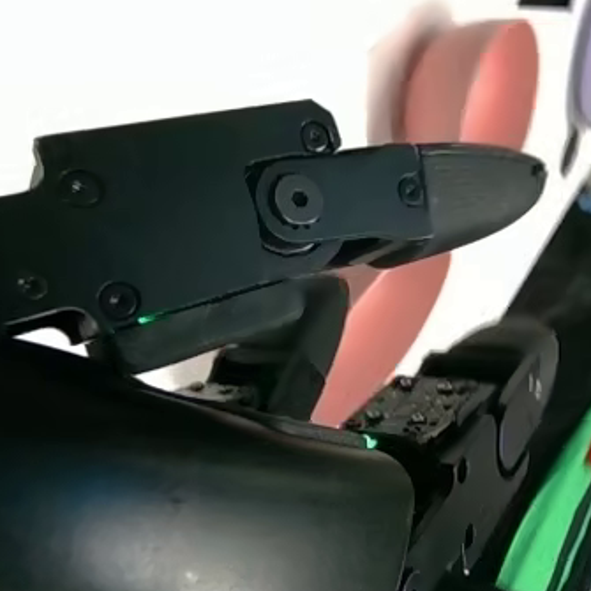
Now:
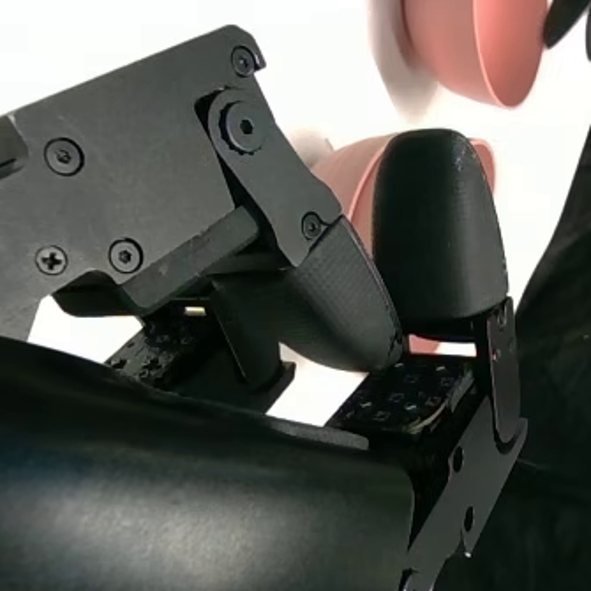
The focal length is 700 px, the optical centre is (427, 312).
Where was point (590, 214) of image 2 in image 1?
[534, 313]
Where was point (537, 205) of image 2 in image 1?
[484, 297]
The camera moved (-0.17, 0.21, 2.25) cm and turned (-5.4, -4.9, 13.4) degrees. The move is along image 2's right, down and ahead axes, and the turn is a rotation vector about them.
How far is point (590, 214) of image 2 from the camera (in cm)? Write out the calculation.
Same point in image 1: (534, 313)
Lens distortion: small
With the camera's turn undone = (534, 313) rotated by (5.4, 4.9, -13.4) degrees = (586, 214)
Disparity in x = 586 - 590 = -4 px, too small to triangulate
Depth by eye ~ 97.7 cm
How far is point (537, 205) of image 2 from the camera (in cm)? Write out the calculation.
Same point in image 1: (484, 297)
Lens distortion: small
With the camera's turn undone = (484, 297) rotated by (5.4, 4.9, -13.4) degrees = (532, 211)
Disparity in y = 211 - 205 = 6 px, too small to triangulate
Depth by eye ~ 68.7 cm
